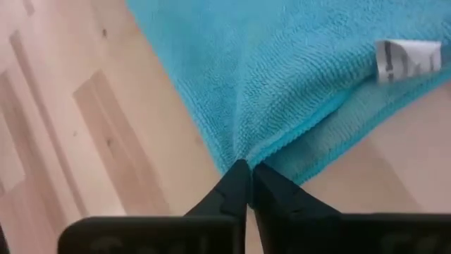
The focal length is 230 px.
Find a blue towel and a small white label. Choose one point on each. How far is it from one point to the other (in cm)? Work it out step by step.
Blue towel: pixel (268, 60), depth: about 13.2 cm
Small white label: pixel (407, 57), depth: about 10.6 cm
Offset across the image: about 6.1 cm
Depth offset = 13.2 - 10.6 = 2.6 cm
Total distance = sqrt(offset across the image^2 + depth offset^2) = sqrt(6.1^2 + 2.6^2) = 6.6 cm
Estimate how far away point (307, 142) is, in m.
0.128
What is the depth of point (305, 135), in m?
0.128
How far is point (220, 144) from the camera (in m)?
0.137
